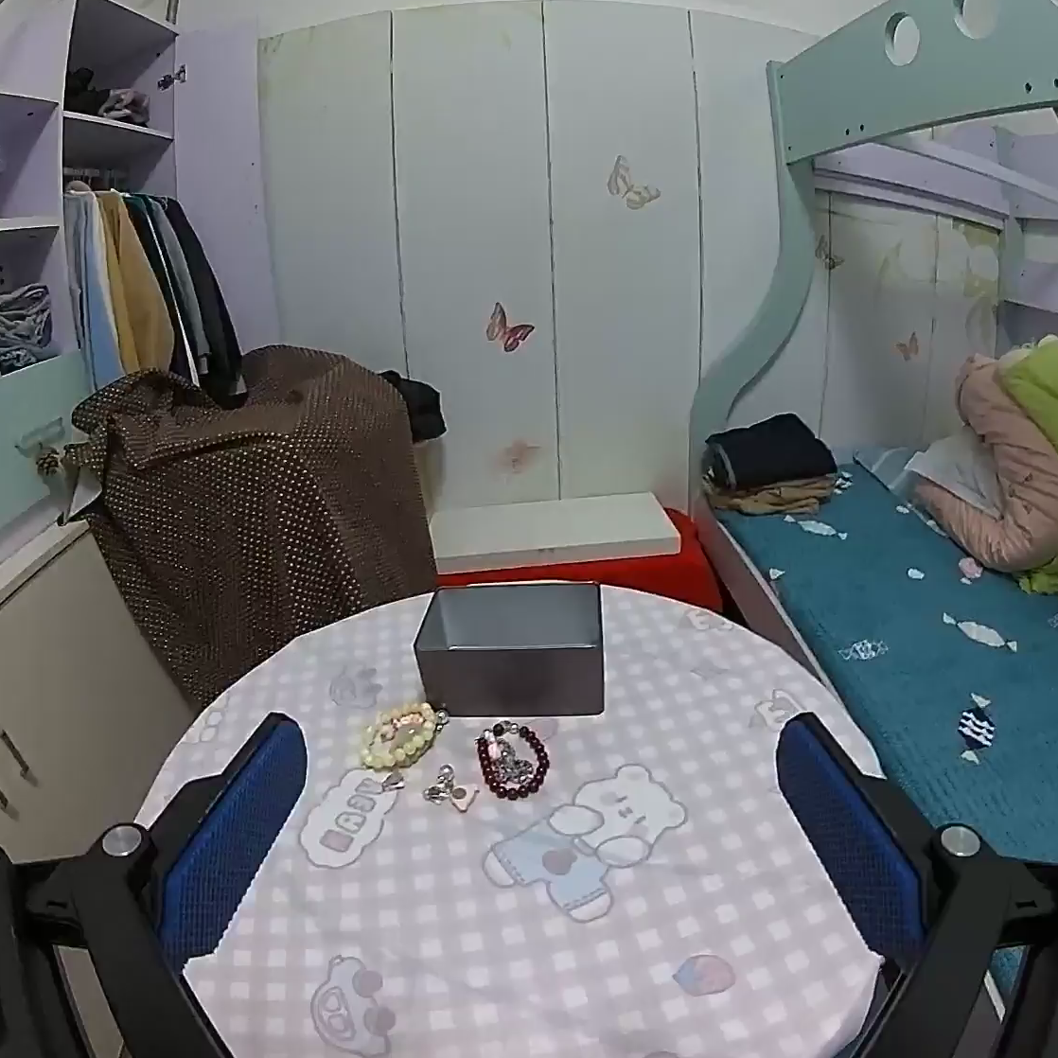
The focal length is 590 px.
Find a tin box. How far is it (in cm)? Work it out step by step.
Location: (510, 663)
Edges: (414, 651), (603, 649)
Apparent span = sqrt((603 - 414)^2 + (651 - 649)^2) = 189 px
Actual span: about 14.1 cm
Depth = focal length * actual span / apparent span = 590 * 14.1 / 189 = 44.0 cm
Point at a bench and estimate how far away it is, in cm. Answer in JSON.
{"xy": [543, 1028], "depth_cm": 22.9}
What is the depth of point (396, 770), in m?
0.407
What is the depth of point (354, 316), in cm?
140.0
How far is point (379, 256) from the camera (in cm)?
133.3
